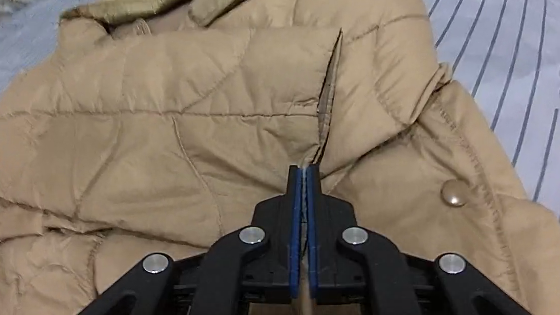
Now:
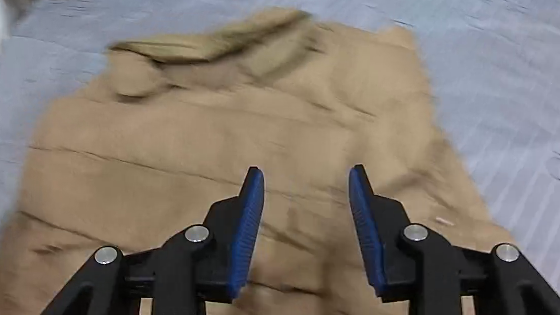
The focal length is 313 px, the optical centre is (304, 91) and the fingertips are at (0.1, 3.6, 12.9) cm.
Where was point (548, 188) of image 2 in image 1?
out of view
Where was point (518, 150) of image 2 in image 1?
[519, 81]
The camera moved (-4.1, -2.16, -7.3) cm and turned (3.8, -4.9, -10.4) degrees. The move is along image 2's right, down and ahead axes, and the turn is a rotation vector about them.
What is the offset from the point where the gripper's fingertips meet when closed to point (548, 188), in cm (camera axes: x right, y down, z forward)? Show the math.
Same point in image 1: out of view, so can't triangulate
Estimated depth ~ 19.2 cm
Right of the camera ~ 20.3 cm
Down from the camera ~ 8.0 cm
Offset = (right, down, depth) - fingertips = (20.3, 8.0, 19.2) - (0.1, 3.6, 12.9) = (20.2, 4.4, 6.3) cm
Between the fingers? no
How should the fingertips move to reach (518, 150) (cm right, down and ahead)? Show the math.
Same point in image 1: (519, 81)
Lens distortion: too large to triangulate
Estimated depth ~ 22.6 cm
Right of the camera ~ 18.9 cm
Down from the camera ~ 5.2 cm
Offset = (right, down, depth) - fingertips = (18.9, 5.2, 22.6) - (0.1, 3.6, 12.9) = (18.8, 1.6, 9.7) cm
Between the fingers? no
